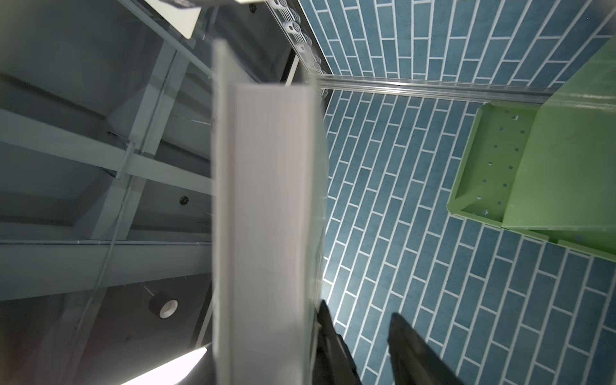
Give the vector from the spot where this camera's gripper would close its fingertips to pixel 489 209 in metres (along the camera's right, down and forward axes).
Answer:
(0.311, -0.038, 0.289)

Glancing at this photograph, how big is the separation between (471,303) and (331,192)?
1.578 feet

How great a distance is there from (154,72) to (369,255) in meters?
1.999

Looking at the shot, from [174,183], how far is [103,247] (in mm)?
656

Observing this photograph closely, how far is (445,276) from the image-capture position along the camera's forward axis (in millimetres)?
589

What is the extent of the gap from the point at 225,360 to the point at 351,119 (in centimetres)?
80.1

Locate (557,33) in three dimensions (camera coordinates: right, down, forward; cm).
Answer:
(48.4, -31.5, 43.3)

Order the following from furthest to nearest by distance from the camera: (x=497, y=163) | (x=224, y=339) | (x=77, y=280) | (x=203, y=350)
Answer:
(x=77, y=280) → (x=203, y=350) → (x=497, y=163) → (x=224, y=339)

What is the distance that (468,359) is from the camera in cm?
54.1

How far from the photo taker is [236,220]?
69 millimetres

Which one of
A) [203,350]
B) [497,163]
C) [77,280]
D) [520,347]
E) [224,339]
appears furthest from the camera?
[77,280]

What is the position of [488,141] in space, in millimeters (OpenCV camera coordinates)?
(318, -102, 395)

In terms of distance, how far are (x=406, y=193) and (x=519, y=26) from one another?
0.405 m

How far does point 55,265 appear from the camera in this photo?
1419 mm

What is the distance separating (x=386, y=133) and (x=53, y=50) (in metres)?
2.310

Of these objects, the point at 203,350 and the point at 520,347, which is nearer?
the point at 520,347

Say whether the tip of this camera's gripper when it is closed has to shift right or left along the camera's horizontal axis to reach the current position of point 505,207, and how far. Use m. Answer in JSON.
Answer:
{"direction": "right", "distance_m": 0.333}

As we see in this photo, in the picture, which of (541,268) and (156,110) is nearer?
(541,268)

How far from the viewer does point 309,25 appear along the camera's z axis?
0.636 m

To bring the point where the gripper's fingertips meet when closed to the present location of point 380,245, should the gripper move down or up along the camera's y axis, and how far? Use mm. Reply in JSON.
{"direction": "down", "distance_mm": 75}

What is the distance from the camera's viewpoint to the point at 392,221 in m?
0.666

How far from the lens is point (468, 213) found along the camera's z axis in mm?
393

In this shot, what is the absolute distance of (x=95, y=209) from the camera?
1636mm

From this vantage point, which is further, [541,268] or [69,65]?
[69,65]

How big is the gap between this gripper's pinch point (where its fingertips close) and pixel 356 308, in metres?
0.641

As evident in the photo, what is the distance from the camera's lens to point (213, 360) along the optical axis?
6.9 cm

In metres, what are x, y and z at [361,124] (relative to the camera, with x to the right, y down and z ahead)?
(0.172, -0.253, 0.763)
